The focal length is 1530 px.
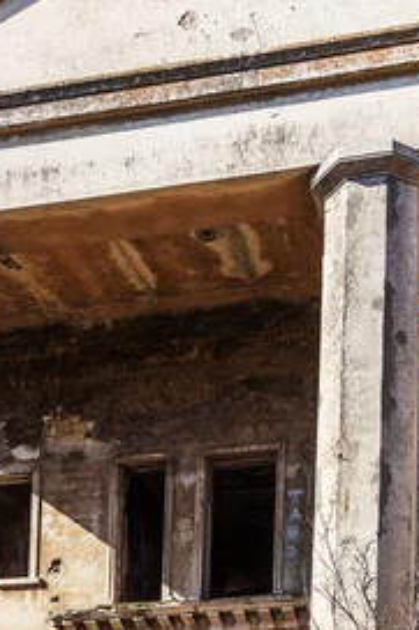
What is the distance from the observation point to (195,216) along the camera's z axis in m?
16.6

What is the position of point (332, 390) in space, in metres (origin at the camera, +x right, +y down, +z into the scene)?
(1.16, 0.71, 14.40)

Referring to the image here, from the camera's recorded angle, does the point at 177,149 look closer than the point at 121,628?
Yes

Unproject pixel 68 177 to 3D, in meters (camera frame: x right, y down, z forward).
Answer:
(-1.51, -1.47, 16.45)

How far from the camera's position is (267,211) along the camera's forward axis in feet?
54.0

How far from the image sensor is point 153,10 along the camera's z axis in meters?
16.7

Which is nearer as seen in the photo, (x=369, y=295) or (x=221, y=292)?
(x=369, y=295)

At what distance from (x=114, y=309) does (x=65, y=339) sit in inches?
38.6

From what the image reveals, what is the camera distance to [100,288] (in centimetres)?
2065

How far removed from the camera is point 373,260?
1463 cm

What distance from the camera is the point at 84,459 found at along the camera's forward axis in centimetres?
2124

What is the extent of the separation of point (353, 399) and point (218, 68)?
157 inches

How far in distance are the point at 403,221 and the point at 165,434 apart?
7.07 meters

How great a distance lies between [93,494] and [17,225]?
5389mm

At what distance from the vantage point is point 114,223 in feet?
55.4

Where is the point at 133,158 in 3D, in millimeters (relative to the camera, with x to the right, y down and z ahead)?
(-803, -1648, 16219)

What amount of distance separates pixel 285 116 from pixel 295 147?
13.8 inches

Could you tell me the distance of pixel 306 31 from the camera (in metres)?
15.9

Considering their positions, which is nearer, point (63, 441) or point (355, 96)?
point (355, 96)

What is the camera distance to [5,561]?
23.3 metres

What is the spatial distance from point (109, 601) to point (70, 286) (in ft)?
13.9
